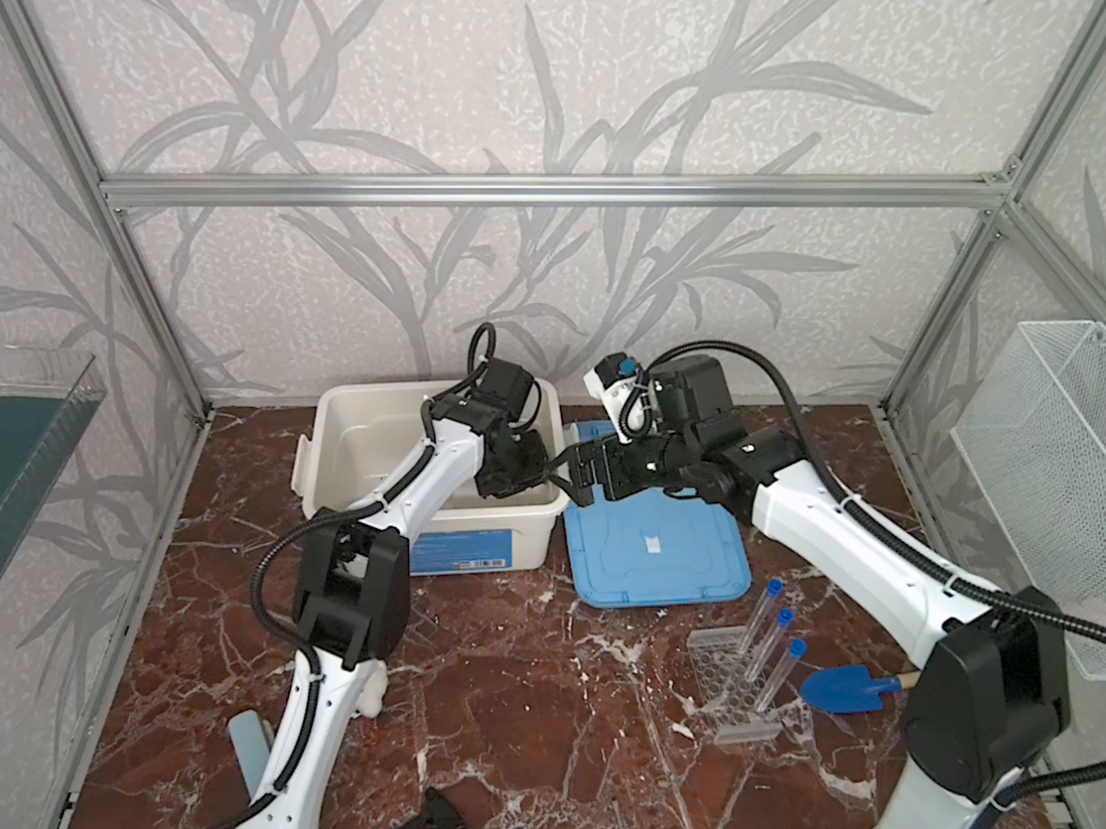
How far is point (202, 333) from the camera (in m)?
1.162
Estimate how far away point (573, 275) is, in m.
1.101
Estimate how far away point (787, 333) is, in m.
1.191
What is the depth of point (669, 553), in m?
1.046
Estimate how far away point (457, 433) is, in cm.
77.7
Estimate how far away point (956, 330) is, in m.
1.120
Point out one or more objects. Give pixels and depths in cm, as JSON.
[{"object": "clear test tube rack", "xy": [724, 694], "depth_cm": 91.5}]
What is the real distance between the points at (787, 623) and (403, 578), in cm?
44.1
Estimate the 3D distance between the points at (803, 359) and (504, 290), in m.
0.520
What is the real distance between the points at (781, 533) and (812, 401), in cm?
74.9
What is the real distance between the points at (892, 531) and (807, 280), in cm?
68.2
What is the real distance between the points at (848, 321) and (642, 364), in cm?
59.3
